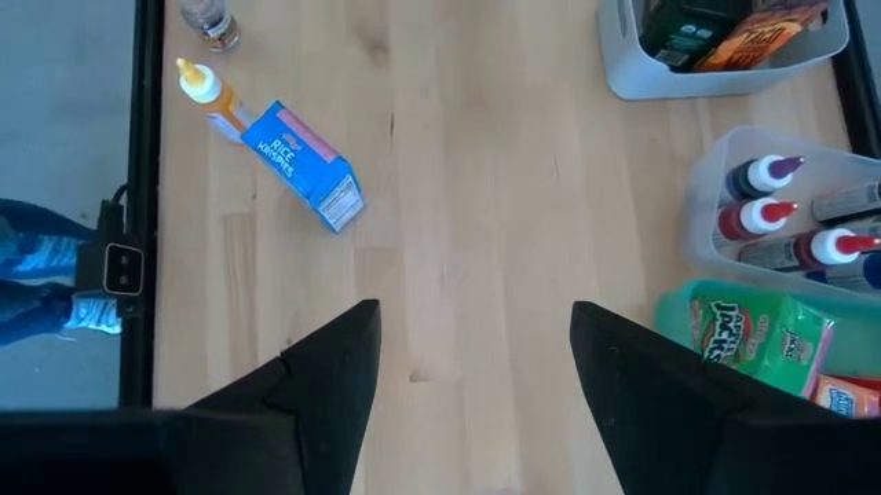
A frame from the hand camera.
1. Please report the distance between the lens and the bottle at [753, 217]. I need it in mm. Just the number.
354
2. Tell me how far the end effector's fingertips are from the orange box at [848, 399]. I need it in mm. Just the number.
339
3. Is the bottle at [753, 217] further left than the gripper is? Answer yes or no.
no
